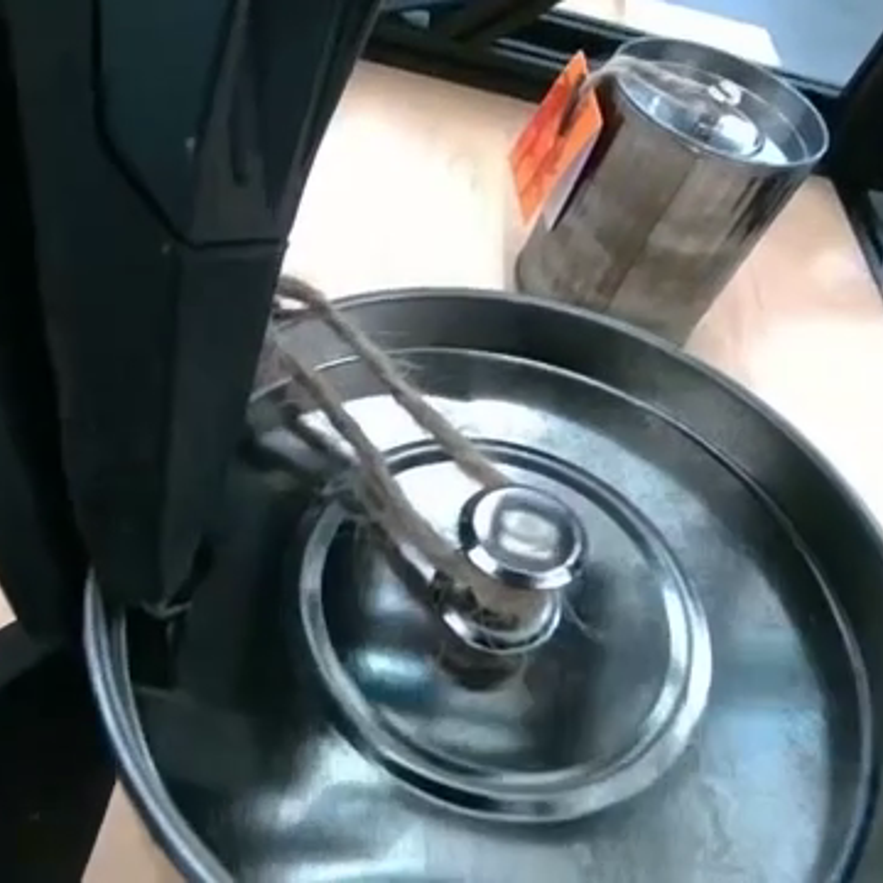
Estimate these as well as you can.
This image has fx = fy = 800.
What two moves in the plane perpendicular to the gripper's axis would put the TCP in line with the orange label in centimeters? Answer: 5.8 cm to the right, 6.2 cm up
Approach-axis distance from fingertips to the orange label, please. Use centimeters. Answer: approximately 20.1 cm
